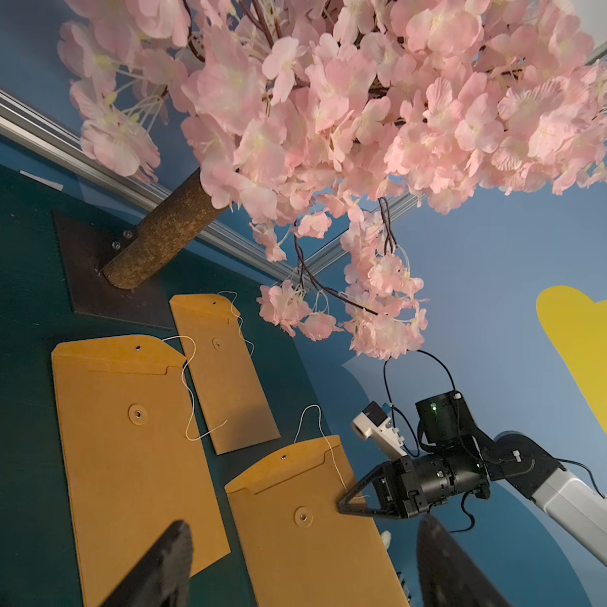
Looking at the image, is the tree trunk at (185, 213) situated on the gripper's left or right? left
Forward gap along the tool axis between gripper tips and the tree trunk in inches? 13.2
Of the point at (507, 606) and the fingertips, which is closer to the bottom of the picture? the point at (507, 606)
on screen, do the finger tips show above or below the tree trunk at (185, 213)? below
